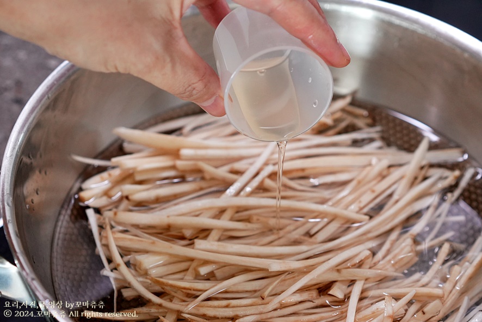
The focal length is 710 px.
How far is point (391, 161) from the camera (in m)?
0.389
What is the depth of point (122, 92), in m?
0.405
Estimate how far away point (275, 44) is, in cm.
27.2
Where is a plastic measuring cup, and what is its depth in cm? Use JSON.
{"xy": [269, 78], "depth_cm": 30.0}
